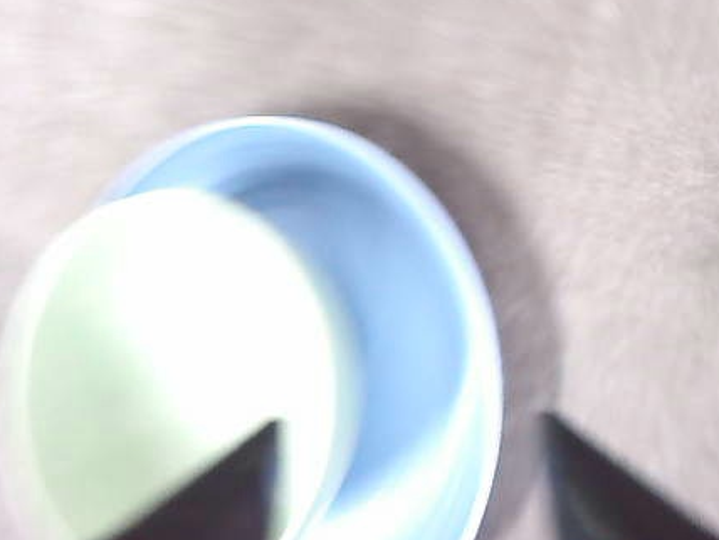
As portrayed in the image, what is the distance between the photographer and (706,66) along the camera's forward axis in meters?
0.223

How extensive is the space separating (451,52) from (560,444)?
0.618 ft

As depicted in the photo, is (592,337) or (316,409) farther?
(316,409)

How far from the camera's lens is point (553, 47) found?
9.73 inches

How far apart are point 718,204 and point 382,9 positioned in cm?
13.9

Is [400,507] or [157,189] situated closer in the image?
[400,507]

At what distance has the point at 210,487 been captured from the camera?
3.85 inches

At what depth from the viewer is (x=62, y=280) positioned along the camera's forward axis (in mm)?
273

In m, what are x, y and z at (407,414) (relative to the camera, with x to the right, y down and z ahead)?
(0.016, 0.049, 0.257)

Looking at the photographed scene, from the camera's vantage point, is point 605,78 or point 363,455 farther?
point 363,455

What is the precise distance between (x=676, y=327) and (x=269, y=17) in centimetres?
19.6

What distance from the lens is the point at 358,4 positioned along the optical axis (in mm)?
286

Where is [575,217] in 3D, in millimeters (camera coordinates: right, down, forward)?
(69, -17, 240)

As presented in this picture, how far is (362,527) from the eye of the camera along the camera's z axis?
0.264 m

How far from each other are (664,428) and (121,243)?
189mm

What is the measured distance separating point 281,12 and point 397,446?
6.88 inches

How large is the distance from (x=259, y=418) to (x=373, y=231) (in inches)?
3.18

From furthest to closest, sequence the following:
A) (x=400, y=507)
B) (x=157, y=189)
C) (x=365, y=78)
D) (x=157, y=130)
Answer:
(x=157, y=130)
(x=157, y=189)
(x=365, y=78)
(x=400, y=507)

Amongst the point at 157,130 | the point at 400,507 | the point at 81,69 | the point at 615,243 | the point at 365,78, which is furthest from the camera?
the point at 81,69

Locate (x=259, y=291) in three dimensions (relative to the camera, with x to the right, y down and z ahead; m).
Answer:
(-0.036, 0.008, 0.280)

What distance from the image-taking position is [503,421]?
0.812ft

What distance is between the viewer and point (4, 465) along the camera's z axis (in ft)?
1.203

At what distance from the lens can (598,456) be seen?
10.3cm
